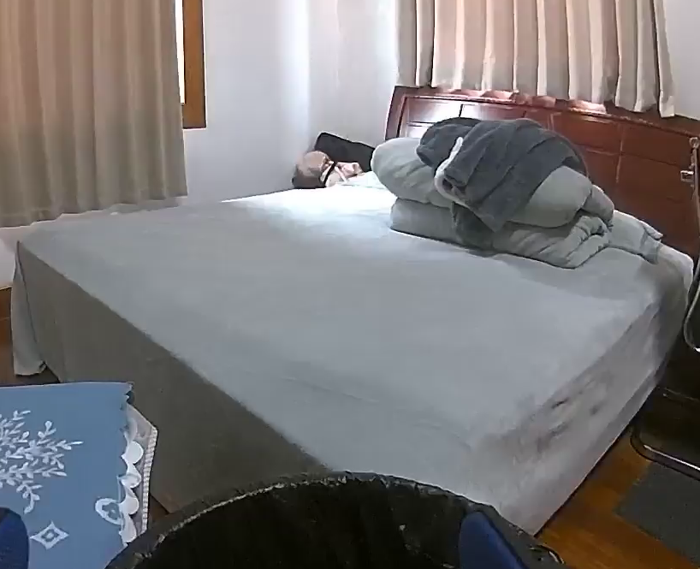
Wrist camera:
Query: From the camera's point of view, how much farther is the spot at (339, 159) than the spot at (50, 478)? Answer in a sentence.
Result: The additional distance from the camera to the spot at (339, 159), beyond the spot at (50, 478), is 2.62 meters.
Query: Which of the spot at (306, 81) and the spot at (648, 484) is the camera farther from? Answer in a sentence.
Result: Out of the spot at (306, 81) and the spot at (648, 484), the one further from the camera is the spot at (306, 81).
Query: depth from camera for the spot at (332, 27)
Answer in a sentence.
Result: From the lens, the spot at (332, 27) is about 3.07 meters away.
